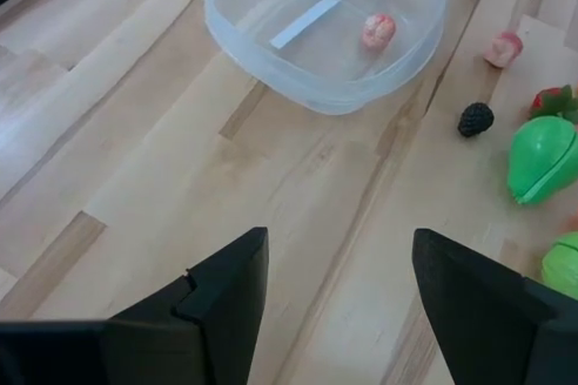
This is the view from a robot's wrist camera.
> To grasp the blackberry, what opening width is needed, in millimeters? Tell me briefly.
To grasp the blackberry, the gripper must open about 27 mm.
